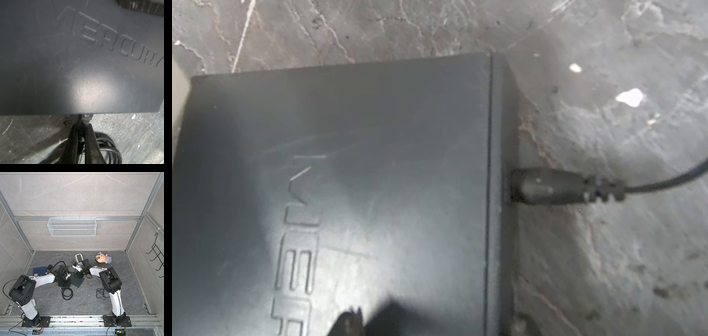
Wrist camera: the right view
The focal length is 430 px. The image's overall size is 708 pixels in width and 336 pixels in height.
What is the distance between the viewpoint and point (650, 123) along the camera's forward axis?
11.3 cm

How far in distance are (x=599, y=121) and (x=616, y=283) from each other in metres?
0.038

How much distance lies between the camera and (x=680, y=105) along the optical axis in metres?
0.111

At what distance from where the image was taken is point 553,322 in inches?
4.53

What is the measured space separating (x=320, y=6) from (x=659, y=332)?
0.464ft

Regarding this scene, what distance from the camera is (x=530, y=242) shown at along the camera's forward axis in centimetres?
11.9

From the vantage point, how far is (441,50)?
135mm

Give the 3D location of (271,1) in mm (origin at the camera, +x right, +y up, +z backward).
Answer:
(-68, 63, -162)

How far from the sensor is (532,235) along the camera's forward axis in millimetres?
119

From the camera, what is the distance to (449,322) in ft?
0.298

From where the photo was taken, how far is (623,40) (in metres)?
0.117

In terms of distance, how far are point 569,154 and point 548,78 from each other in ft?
0.070

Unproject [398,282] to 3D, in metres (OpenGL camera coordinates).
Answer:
(-0.009, -0.022, -0.095)

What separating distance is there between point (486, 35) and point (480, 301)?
76 mm

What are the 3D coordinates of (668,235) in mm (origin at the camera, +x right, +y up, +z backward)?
(56, -14, -109)

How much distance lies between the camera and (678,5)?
11.3 cm
